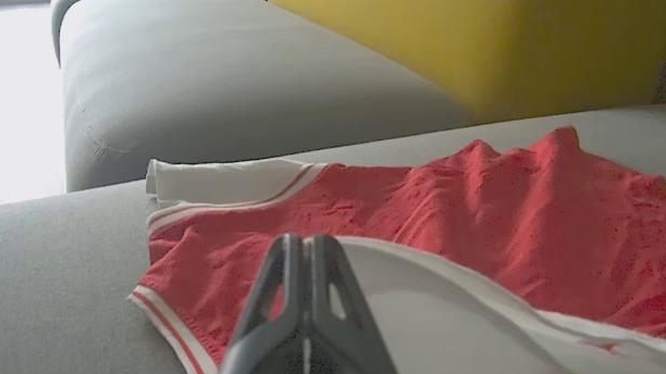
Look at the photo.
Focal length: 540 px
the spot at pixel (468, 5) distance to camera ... 32.5 in
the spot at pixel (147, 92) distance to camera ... 28.1 in
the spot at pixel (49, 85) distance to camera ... 71.5 in
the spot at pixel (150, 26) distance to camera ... 40.4 in
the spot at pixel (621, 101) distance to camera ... 33.7 in
